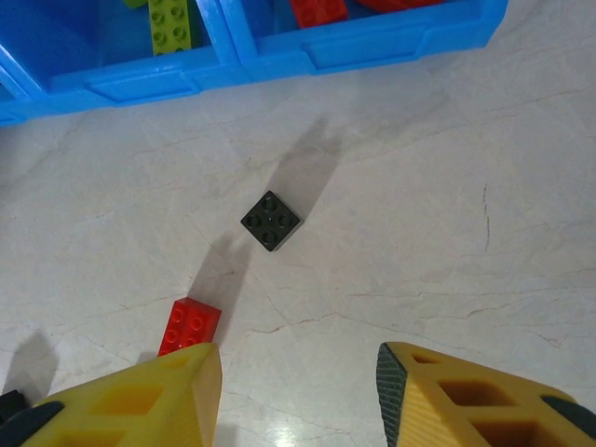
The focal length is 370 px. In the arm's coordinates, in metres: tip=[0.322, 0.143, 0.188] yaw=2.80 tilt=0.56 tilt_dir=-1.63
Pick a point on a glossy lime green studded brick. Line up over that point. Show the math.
Glossy lime green studded brick: pixel (174, 18)
Where the gripper would land: (340, 292)
Error right in the picture ≈ -0.115 m
Error up in the picture ≈ 0.204 m
Picture right, in the arm's axes = (cos(yaw), sin(yaw)) = (cos(2.80), sin(2.80)) = (-0.942, 0.335)
Picture up, in the arm's axes = (-sin(yaw), cos(yaw)) = (-0.335, -0.942)
Move = error right × picture right + error up × picture up = -0.115 × (-0.942, 0.335) + 0.204 × (-0.335, -0.942) = (0.040, -0.231) m
Goal = tip + move = (0.322, 0.143) + (0.040, -0.231) = (0.362, -0.088) m
Length of the move = √(0.040² + (-0.231)²) = 0.234 m
Already lined up (within 0.02 m)? 0.234 ≥ 0.02, so no
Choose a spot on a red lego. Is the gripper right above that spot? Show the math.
Red lego: pixel (193, 320)
Where the gripper would land: (340, 292)
Error right in the picture ≈ -0.104 m
Error up in the picture ≈ -0.019 m
Picture right, in the arm's axes = (cos(yaw), sin(yaw)) = (cos(2.80), sin(2.80)) = (-0.942, 0.335)
Picture up, in the arm's axes = (-sin(yaw), cos(yaw)) = (-0.335, -0.942)
Move = error right × picture right + error up × picture up = -0.104 × (-0.942, 0.335) + (-0.019) × (-0.335, -0.942) = (0.104, -0.017) m
Goal = tip + move = (0.322, 0.143) + (0.104, -0.017) = (0.426, 0.126) m
Length of the move = √(0.104² + (-0.017)²) = 0.105 m
Lined up (within 0.02 m)? 0.105 ≥ 0.02, so no
